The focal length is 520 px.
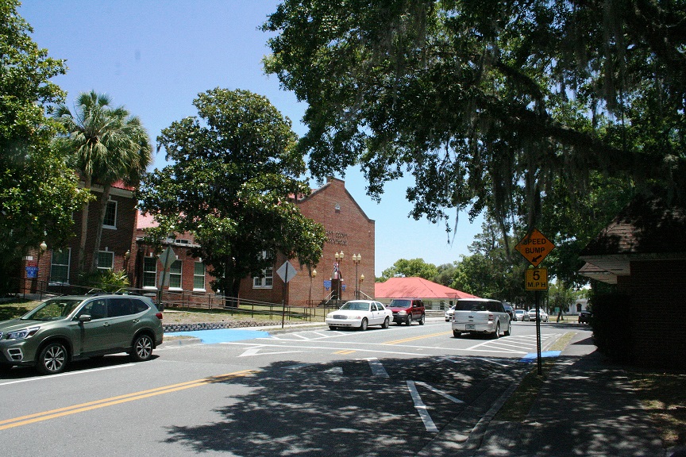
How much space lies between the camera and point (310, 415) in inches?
299

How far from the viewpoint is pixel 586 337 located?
2511 centimetres

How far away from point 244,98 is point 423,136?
23949 millimetres

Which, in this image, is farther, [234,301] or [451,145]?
[234,301]

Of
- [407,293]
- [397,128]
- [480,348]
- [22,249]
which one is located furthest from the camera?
[407,293]

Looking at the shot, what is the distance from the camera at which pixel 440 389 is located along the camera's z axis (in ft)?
33.1

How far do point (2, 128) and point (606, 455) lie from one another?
57.7ft

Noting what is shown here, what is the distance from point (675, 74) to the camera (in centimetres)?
892

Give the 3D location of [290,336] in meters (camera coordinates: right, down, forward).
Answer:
(-2.19, 4.52, 21.80)

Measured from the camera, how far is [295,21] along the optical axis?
10.8 metres

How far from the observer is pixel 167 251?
1956cm

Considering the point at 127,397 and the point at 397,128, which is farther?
the point at 397,128

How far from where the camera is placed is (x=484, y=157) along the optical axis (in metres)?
11.8

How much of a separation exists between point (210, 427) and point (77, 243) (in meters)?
25.8

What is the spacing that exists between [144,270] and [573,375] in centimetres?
2875

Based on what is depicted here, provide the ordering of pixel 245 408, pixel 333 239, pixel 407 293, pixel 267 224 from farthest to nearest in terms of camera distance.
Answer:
1. pixel 407 293
2. pixel 333 239
3. pixel 267 224
4. pixel 245 408

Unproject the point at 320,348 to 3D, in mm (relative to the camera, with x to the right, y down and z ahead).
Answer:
(-732, 3889, 16766)

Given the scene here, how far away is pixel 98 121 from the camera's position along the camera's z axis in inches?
980

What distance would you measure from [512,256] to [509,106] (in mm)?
3794

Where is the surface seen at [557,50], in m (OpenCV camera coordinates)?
(4.21, -3.50, 10.17)

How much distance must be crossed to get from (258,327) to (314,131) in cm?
1441

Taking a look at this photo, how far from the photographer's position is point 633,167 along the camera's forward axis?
30.1 feet

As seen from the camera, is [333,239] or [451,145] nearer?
[451,145]
